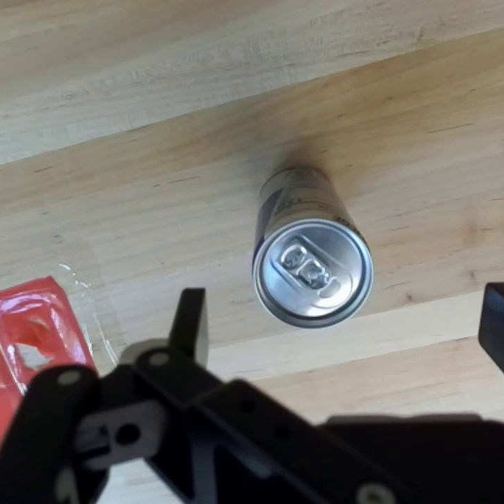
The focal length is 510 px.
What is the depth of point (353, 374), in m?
0.369
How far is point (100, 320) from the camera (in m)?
0.363
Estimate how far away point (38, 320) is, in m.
0.365
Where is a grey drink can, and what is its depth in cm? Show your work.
Position in the image: (313, 263)
Endpoints: (255, 247), (367, 247)
Apparent span = 367 - 255 = 112 px
Real span ≈ 4.7 cm
Distance from the camera = focal length · real span / apparent span = 510 · 4.7 / 112 = 21.4 cm
